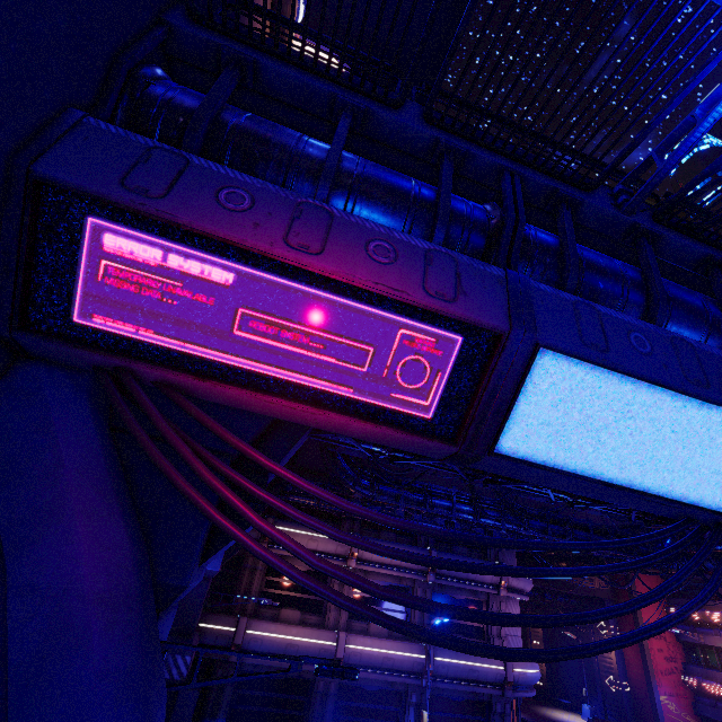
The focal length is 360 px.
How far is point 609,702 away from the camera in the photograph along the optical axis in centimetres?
3072

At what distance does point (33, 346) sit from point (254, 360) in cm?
211

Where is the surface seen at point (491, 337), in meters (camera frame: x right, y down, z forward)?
(1.43, -0.25, 3.96)

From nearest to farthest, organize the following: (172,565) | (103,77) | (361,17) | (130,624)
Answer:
1. (130,624)
2. (103,77)
3. (172,565)
4. (361,17)

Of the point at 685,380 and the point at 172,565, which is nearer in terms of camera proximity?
the point at 685,380

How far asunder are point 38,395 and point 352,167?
4.35 metres

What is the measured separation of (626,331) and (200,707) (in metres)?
22.9

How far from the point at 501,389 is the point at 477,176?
3.42m

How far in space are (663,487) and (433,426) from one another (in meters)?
3.34

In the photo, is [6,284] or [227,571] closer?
[6,284]

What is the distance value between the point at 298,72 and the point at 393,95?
1382mm

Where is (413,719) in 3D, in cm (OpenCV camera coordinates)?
(268, 1829, 1844)

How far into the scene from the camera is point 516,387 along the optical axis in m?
4.09

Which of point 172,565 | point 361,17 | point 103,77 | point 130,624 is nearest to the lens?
point 130,624

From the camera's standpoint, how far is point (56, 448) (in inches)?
137

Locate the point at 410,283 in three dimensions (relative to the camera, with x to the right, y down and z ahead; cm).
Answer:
(51, -80, 376)

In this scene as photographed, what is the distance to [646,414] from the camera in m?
4.43

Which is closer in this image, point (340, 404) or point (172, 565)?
point (340, 404)

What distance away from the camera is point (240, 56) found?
457cm

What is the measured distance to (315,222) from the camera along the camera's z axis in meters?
3.77

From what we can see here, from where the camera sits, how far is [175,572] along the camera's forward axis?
483 cm

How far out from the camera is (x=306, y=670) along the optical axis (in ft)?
59.7

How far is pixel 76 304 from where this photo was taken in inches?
135
